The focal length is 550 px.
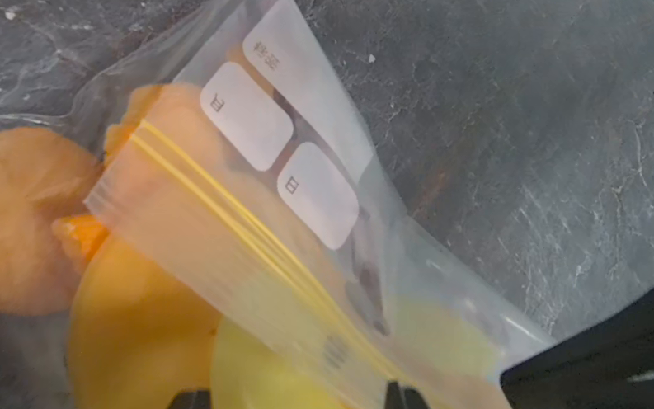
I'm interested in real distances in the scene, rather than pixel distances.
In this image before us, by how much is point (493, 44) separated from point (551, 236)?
99mm

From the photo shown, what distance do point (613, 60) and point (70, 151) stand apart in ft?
1.274

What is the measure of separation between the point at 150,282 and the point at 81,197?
26 millimetres

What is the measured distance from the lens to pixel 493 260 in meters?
0.248

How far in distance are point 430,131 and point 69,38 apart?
0.152 meters

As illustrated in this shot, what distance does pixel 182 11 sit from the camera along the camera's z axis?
17.5cm

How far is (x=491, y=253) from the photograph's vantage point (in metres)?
0.248

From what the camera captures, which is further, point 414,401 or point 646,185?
point 646,185

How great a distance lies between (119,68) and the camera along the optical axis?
0.513 ft

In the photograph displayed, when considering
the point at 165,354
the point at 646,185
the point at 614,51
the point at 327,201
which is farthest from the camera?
the point at 614,51

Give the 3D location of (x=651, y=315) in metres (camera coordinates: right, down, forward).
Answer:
(0.074, 0.022, 0.139)

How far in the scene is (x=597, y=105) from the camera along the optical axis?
362 mm

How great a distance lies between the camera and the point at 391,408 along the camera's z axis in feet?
0.319

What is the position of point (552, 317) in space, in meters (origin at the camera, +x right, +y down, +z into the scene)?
(0.099, 0.044, 0.264)

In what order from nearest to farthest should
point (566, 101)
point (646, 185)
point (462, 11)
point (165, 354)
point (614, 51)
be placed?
point (165, 354) → point (462, 11) → point (566, 101) → point (646, 185) → point (614, 51)

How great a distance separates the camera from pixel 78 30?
0.151 m

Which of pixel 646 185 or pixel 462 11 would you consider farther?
pixel 646 185

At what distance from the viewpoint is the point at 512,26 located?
1.049 feet

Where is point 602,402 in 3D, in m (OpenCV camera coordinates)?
(0.066, 0.043, 0.148)

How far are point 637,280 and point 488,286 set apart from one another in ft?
0.443

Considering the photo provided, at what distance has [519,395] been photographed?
0.507 ft

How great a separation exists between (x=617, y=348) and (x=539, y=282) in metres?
0.129
